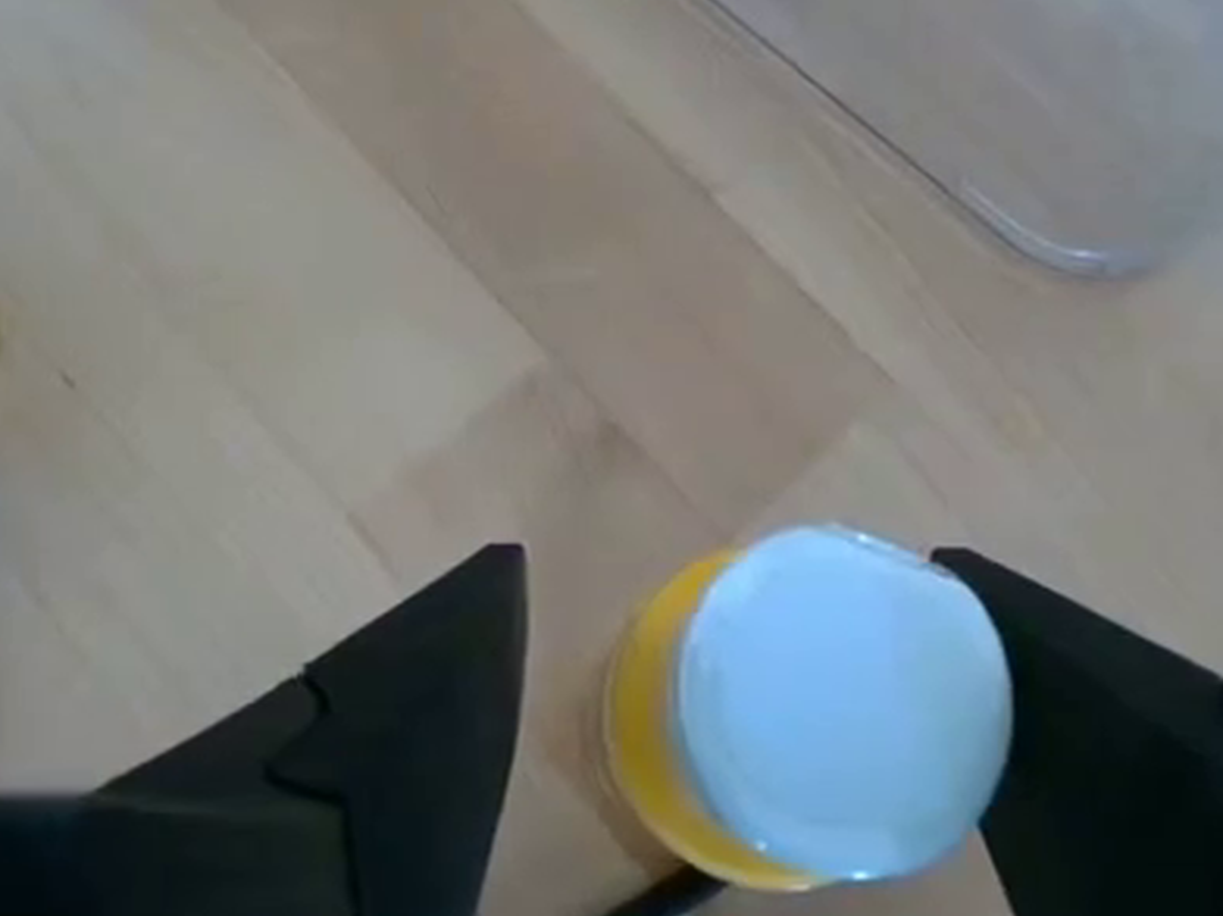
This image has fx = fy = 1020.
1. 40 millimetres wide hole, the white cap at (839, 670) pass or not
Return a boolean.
true
